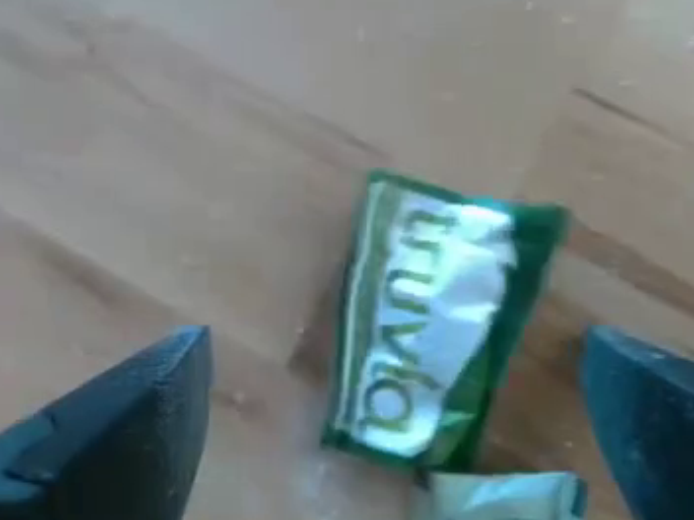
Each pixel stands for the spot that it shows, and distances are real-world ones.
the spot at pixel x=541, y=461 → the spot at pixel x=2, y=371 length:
10 centimetres.
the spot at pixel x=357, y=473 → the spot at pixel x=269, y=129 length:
6 centimetres.
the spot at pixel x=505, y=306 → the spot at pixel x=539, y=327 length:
1 centimetre.
